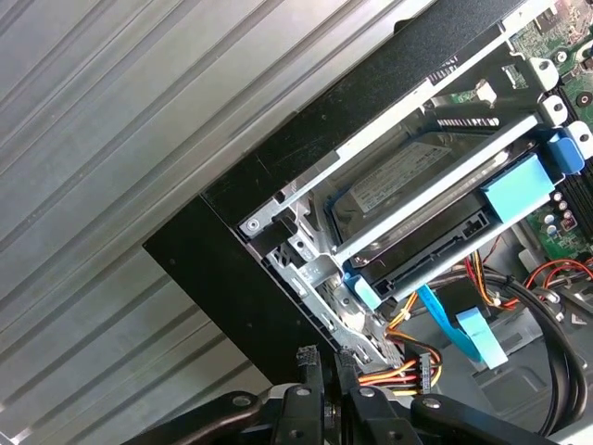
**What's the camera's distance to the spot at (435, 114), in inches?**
11.1 in.

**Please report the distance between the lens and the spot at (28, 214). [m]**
0.338 m.

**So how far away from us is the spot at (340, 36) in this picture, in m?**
0.294 m.

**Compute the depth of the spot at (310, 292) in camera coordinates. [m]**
0.167 m.

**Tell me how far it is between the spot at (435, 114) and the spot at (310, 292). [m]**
0.192 m.

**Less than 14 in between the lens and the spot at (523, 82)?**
Yes.

